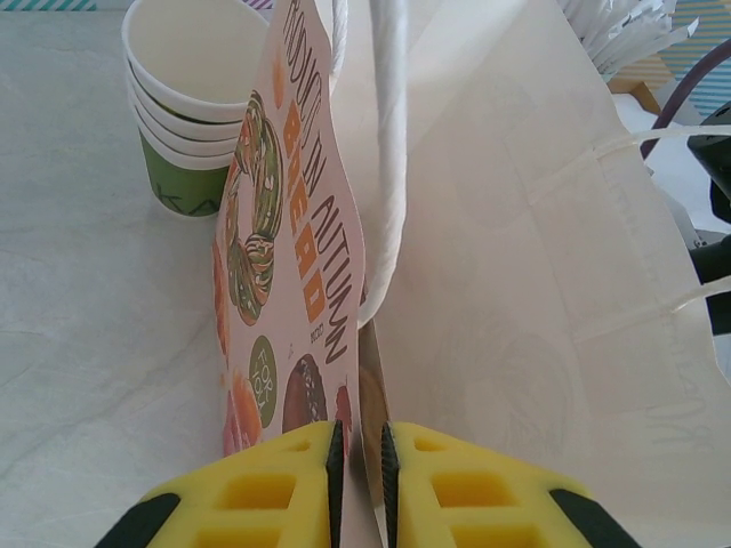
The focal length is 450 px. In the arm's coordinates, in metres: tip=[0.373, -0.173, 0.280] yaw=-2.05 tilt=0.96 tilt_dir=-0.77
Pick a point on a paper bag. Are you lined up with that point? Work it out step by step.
Paper bag: pixel (562, 365)
Where the gripper would land if lowered vertically: (352, 447)
Error right in the picture ≈ 0.132 m
Error up in the picture ≈ 0.045 m
Picture right, in the arm's axes = (cos(yaw), sin(yaw)) = (cos(-2.05), sin(-2.05)) = (-0.461, -0.887)
Picture up, in the arm's axes = (-sin(yaw), cos(yaw)) = (0.887, -0.461)
Move = error right × picture right + error up × picture up = 0.132 × (-0.461, -0.887) + 0.045 × (0.887, -0.461) = (-0.021, -0.138) m
Target = tip + move = (0.373, -0.173) + (-0.021, -0.138) = (0.352, -0.311) m
Distance to move = √((-0.021)² + (-0.138)²) = 0.140 m
Lined up (within 0.02 m)? 0.140 ≥ 0.02, so no
